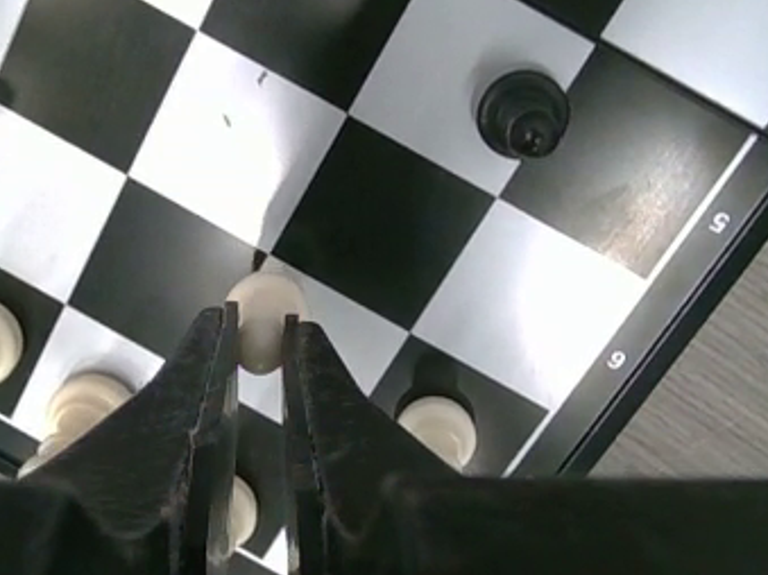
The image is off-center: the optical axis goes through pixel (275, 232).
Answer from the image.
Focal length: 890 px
(1) Assuming the axes x right, y down, z forward, what is the location of the black pawn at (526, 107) in centimetres relative to the camera?
Solution: [4.2, -2.1, 14.9]
